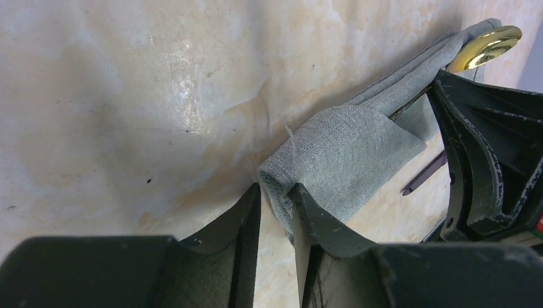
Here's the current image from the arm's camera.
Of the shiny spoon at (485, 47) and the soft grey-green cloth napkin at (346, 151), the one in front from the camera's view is the soft grey-green cloth napkin.
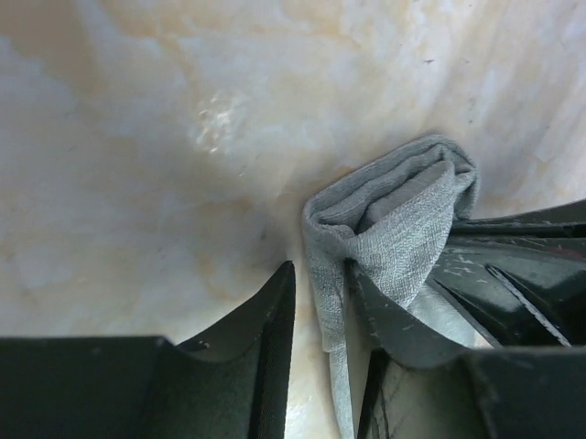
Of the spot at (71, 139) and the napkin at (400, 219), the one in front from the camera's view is the spot at (71, 139).
